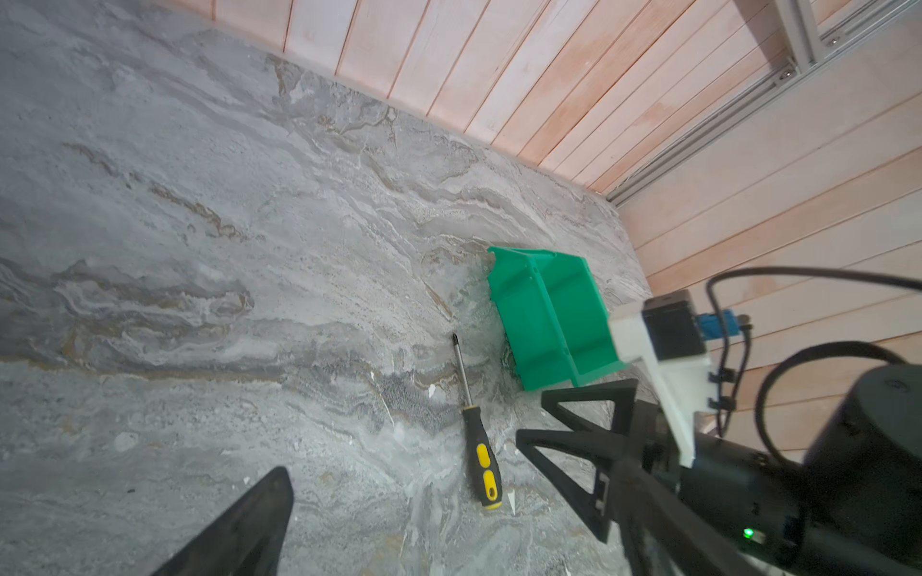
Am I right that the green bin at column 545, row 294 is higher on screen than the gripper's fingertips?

yes

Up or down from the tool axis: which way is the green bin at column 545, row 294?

down

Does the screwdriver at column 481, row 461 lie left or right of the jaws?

right

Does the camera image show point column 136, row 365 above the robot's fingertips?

yes

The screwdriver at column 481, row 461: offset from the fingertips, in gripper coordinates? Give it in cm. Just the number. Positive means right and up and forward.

(2.9, -17.4, 14.1)

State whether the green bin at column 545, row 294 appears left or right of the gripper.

right

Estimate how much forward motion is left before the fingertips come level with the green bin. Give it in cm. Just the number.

25.3

